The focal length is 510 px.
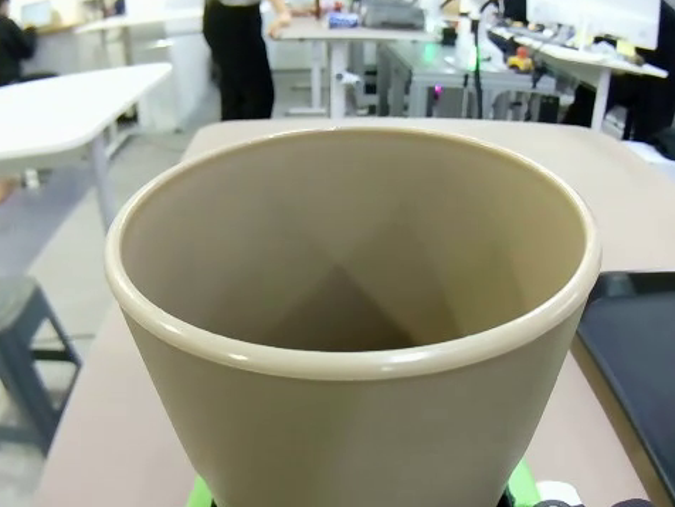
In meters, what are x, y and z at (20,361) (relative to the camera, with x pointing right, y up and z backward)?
(-0.734, -0.244, -1.023)

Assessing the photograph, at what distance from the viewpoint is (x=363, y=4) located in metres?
1.879

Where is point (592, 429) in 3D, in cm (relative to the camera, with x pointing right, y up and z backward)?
(13.4, -9.1, -23.8)

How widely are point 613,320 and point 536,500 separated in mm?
254

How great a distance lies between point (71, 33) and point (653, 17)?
3582 millimetres

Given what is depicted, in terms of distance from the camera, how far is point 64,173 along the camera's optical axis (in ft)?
9.509

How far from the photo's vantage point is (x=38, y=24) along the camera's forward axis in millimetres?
3201

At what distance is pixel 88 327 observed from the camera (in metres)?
1.625

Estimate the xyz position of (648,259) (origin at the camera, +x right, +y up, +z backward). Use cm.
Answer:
(26.4, -0.3, -38.3)

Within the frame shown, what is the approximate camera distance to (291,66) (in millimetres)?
3904

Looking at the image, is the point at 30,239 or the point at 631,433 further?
the point at 30,239

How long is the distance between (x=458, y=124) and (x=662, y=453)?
543mm

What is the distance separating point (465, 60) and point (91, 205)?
1942 mm

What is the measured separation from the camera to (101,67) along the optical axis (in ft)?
10.276

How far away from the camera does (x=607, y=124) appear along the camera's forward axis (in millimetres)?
2599

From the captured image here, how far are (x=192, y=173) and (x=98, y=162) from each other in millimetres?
969

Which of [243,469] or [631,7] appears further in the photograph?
[631,7]

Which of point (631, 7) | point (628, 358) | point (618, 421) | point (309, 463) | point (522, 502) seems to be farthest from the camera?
point (631, 7)

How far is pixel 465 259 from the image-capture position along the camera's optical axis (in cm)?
11.7

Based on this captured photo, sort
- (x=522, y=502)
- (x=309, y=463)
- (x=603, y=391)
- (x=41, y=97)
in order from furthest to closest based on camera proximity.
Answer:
(x=41, y=97), (x=603, y=391), (x=522, y=502), (x=309, y=463)

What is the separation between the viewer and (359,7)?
1.917 meters

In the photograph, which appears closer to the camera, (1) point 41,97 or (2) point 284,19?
(1) point 41,97

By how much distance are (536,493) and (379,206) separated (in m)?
0.077
